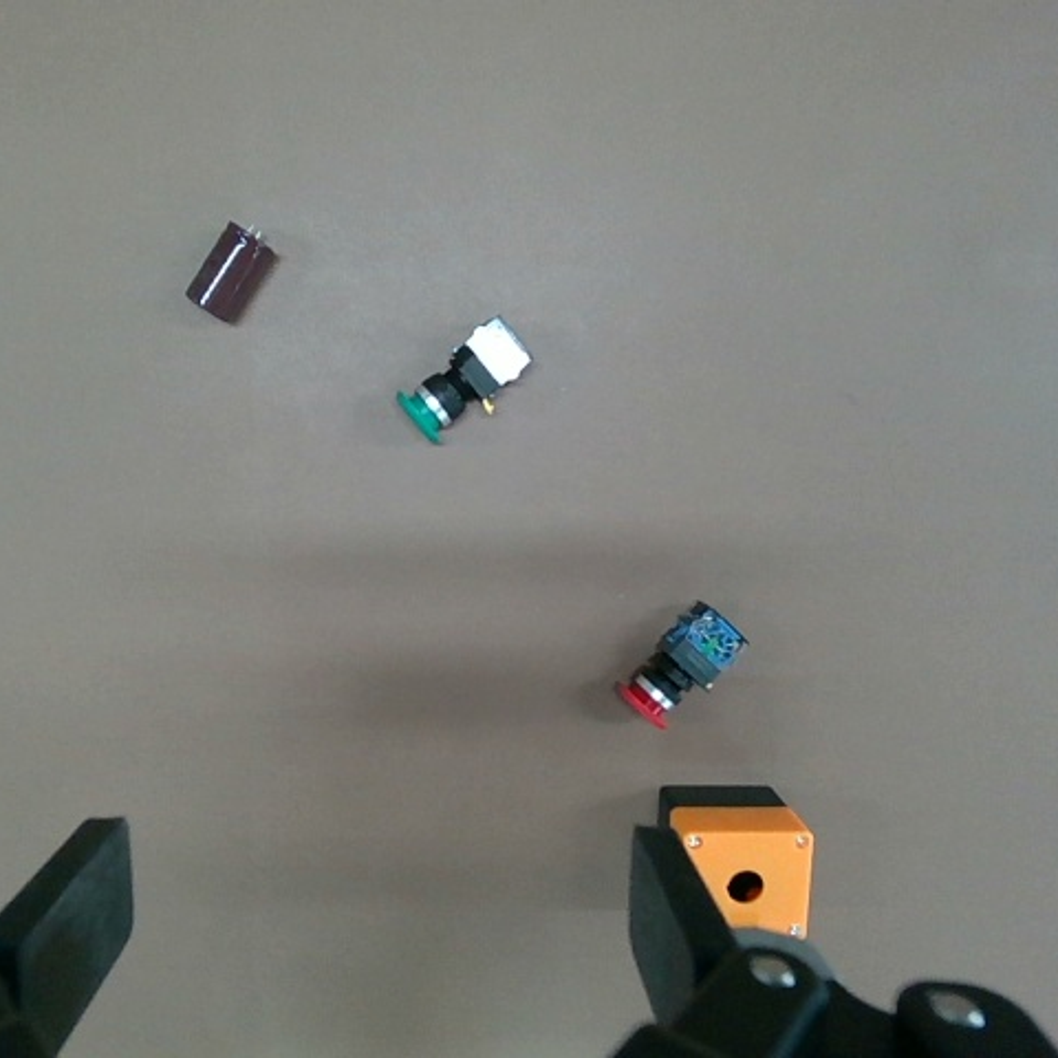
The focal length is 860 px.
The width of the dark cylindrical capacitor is 1.2 inches.
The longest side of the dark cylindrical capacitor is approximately 2.1 inches.
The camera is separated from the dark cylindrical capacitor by 19.3 inches.
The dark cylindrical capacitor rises 1.0 inches from the tabletop.
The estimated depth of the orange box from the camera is 19.7 inches.
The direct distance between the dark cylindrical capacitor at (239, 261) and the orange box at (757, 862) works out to 18.3 inches.
